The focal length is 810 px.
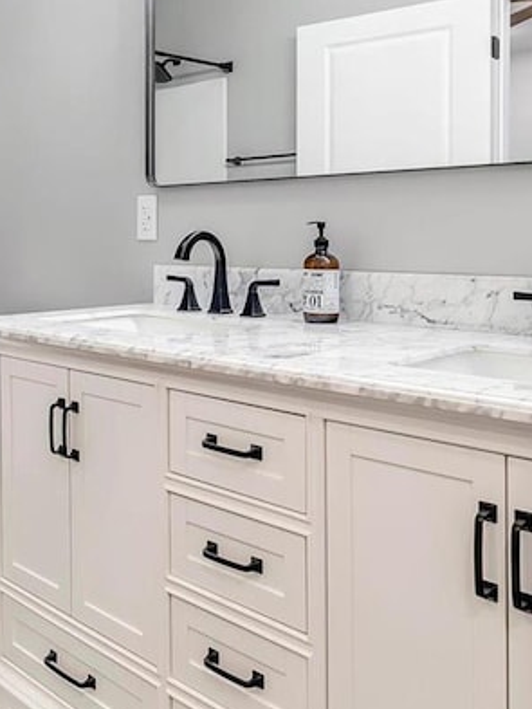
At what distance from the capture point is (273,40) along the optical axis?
1815 millimetres

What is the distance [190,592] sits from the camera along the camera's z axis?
137cm

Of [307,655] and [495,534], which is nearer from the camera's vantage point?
[495,534]

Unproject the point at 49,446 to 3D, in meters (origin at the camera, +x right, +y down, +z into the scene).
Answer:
(-0.43, 0.18, 1.61)

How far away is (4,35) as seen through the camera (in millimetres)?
2587

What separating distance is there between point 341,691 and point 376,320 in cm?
76

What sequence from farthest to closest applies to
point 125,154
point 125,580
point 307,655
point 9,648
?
point 125,154 > point 9,648 > point 125,580 > point 307,655

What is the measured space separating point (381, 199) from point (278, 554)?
2.61 feet

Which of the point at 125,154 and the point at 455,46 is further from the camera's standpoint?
the point at 125,154

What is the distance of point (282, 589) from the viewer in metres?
1.24

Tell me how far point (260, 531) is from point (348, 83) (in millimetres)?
962

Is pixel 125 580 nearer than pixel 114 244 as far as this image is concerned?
Yes

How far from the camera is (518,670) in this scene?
1012 mm

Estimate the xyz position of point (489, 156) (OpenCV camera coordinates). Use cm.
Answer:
(41, -37, 151)

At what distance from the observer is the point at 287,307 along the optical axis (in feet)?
6.16

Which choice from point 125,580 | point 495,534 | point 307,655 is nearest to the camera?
point 495,534

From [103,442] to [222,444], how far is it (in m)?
0.31

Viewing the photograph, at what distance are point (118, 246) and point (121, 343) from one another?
978 millimetres

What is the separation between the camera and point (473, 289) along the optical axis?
5.15 ft

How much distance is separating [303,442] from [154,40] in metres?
1.36

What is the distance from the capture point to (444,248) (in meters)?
1.62

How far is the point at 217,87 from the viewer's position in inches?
76.5

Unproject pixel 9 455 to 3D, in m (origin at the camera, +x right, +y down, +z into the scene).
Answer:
(-0.55, 0.21, 1.73)
